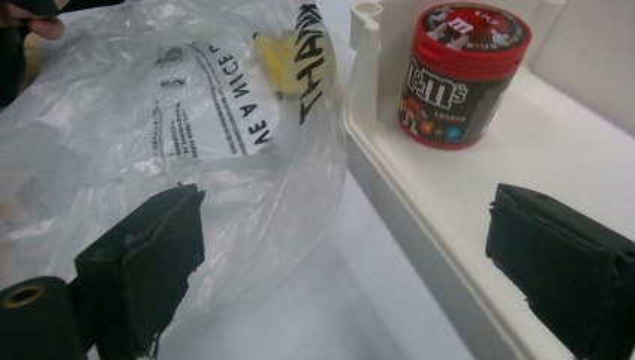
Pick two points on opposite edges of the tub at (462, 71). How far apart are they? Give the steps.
Real size ≈ 5.8 cm
Edges: (409, 64), (507, 86)
Apparent size = √((507 − 409)² + (86 − 64)²) = 100 px
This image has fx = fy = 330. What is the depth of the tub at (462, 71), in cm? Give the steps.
Distance = focal length × real size ÷ apparent size = 330 × 5.8 ÷ 100 = 19.1 cm
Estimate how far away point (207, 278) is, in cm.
14.0
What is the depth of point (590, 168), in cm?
21.9
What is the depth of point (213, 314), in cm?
16.4
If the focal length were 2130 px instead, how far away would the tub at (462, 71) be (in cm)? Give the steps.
Distance = focal length × real size ÷ apparent size = 2130 × 5.8 ÷ 100 = 123.5 cm
